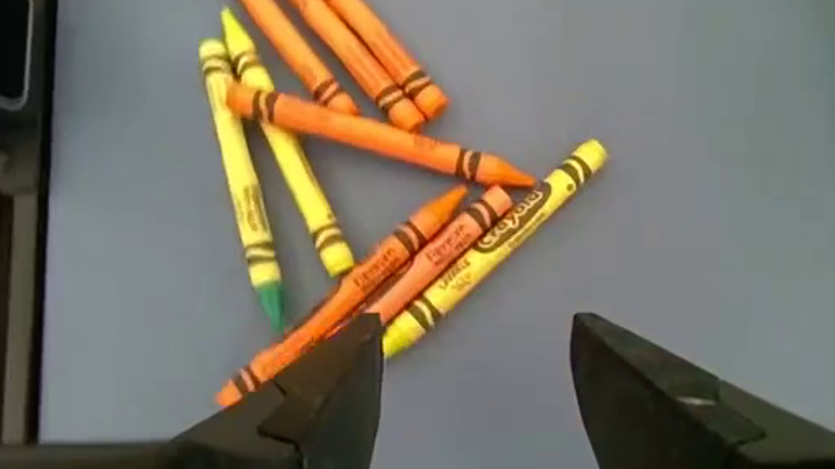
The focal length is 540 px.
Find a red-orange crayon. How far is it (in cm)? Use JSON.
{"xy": [279, 109], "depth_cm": 15.5}
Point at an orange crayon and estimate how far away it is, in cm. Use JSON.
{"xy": [264, 13], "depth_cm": 16.9}
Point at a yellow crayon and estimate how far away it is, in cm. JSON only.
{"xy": [553, 191], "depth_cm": 15.6}
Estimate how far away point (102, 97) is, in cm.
16.8
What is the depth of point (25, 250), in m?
0.16
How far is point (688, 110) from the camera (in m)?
0.17
